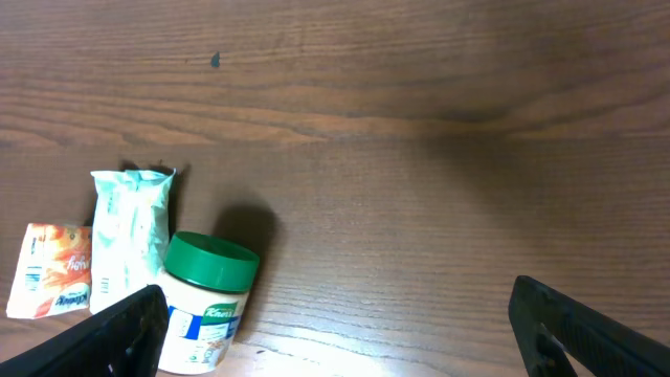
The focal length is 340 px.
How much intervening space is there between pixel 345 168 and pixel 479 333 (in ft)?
0.52

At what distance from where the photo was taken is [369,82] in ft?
0.95

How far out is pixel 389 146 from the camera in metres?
0.28

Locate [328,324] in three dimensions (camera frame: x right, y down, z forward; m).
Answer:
(-0.003, 0.107, 0.265)

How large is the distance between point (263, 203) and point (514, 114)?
0.21 metres

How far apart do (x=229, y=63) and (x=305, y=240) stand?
18.3cm

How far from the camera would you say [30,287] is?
0.27m

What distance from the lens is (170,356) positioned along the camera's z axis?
0.22 metres

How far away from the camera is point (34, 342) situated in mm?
318

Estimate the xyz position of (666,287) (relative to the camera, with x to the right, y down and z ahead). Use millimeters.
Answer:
(221, 66, 223)

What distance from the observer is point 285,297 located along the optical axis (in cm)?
27.5

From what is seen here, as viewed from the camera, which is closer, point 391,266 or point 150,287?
point 150,287

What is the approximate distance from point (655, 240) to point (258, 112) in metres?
0.32

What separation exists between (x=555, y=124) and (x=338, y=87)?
0.564 ft

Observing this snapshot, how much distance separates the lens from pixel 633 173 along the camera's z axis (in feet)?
0.78

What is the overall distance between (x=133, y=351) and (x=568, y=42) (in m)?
0.33

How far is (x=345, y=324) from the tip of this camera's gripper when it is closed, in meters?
0.18

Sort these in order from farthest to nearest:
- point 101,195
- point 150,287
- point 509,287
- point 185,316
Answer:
point 101,195
point 509,287
point 185,316
point 150,287

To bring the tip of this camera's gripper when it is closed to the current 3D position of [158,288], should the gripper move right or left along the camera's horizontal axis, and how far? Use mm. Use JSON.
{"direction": "left", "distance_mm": 47}

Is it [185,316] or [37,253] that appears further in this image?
[37,253]

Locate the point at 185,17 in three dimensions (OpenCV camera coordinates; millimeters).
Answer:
(-149, -173, 343)

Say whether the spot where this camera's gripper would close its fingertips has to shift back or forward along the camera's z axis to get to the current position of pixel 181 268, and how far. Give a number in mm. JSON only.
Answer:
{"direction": "forward", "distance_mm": 131}

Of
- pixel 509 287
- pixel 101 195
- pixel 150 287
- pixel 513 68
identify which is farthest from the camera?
pixel 101 195

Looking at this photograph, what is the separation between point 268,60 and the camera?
0.31m

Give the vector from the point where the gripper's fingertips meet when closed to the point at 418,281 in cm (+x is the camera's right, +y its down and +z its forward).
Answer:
(6.5, 3.6, 16.1)

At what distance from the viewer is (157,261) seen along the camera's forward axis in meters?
0.28

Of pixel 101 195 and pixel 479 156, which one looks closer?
pixel 479 156
